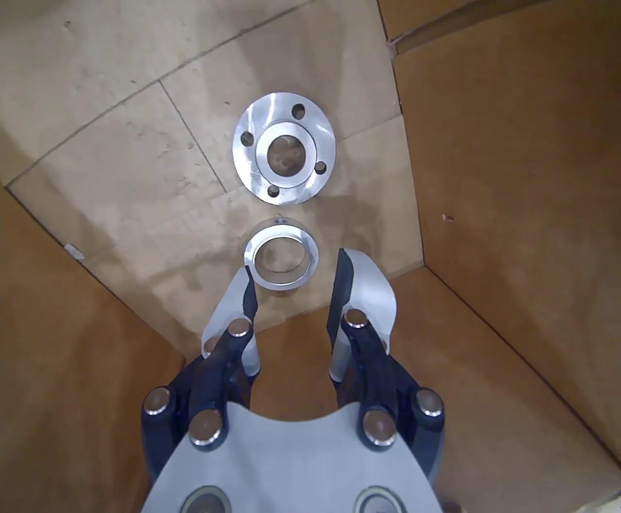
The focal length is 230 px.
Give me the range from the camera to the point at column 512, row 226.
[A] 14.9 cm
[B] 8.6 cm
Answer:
B
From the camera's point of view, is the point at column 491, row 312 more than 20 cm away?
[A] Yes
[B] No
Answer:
B
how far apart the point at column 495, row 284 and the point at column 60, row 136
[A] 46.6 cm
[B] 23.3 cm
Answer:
B
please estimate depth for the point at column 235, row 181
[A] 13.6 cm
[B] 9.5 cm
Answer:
A
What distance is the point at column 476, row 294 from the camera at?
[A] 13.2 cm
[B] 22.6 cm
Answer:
A
